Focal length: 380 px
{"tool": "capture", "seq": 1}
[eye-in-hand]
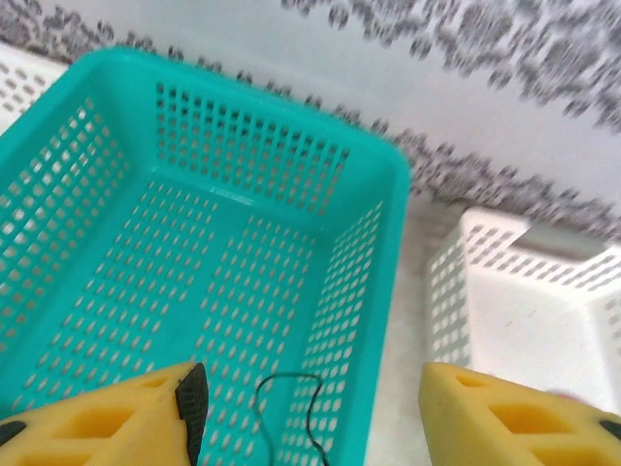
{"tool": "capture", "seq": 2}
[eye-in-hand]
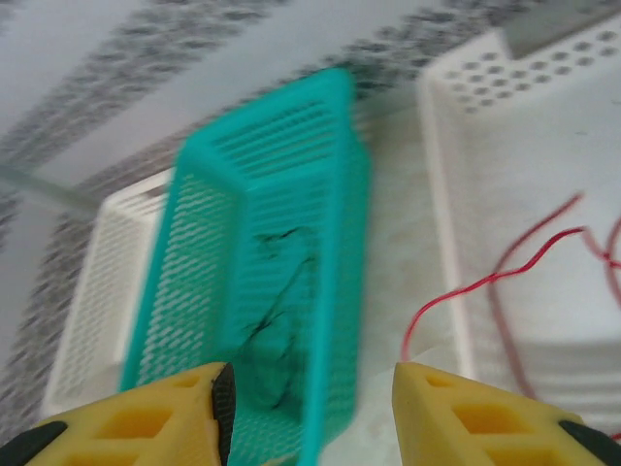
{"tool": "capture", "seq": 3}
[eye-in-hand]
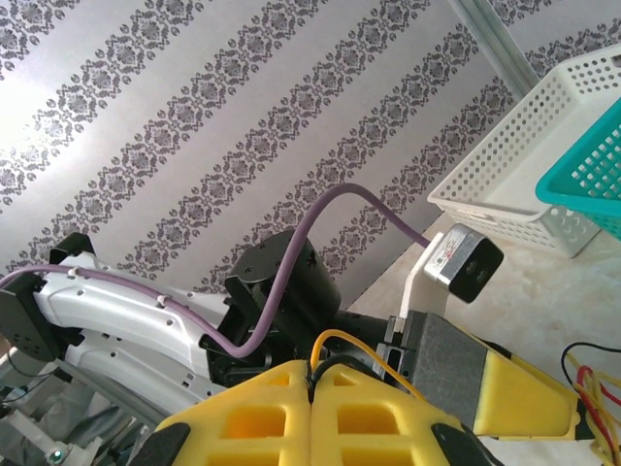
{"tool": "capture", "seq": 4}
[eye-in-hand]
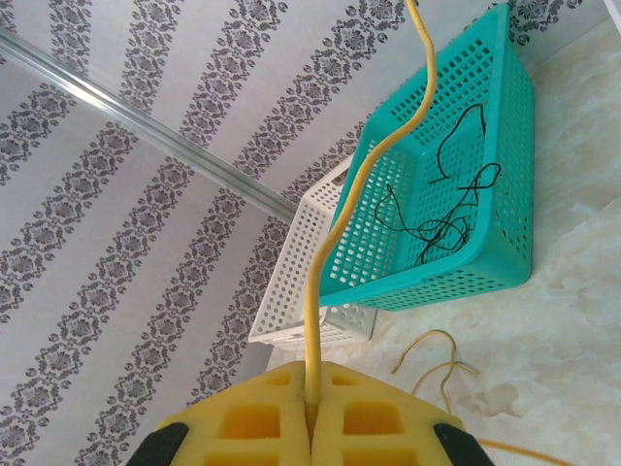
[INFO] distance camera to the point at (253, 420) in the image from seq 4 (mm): 73
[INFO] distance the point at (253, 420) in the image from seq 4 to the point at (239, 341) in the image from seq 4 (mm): 771
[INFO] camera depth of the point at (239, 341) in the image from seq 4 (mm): 808
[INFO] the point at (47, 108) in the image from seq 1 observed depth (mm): 252
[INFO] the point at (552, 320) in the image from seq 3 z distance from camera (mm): 409
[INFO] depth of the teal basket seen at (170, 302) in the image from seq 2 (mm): 439
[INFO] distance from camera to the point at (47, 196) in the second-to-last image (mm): 673
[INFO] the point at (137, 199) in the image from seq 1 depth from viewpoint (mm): 345
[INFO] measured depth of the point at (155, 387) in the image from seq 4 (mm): 703
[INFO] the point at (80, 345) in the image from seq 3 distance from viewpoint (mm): 393
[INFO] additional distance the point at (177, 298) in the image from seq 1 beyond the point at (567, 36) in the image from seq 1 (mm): 81
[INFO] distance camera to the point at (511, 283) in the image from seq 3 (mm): 488
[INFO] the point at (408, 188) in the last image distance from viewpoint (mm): 593
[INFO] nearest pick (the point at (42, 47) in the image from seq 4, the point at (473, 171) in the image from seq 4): point at (473, 171) in the image from seq 4
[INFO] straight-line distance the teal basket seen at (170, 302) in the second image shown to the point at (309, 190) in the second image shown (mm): 209
